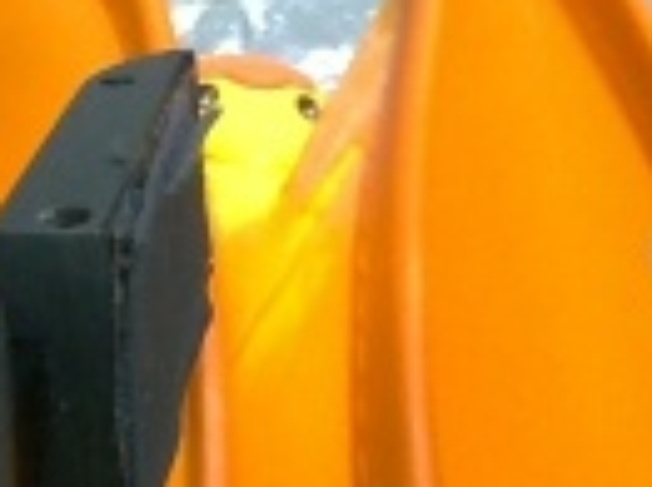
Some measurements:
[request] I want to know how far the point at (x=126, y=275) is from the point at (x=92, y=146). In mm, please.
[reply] 16 millimeters.
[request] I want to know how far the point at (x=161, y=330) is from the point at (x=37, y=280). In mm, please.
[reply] 13 millimeters.
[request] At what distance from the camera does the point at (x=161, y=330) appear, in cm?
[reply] 8.9 centimeters.
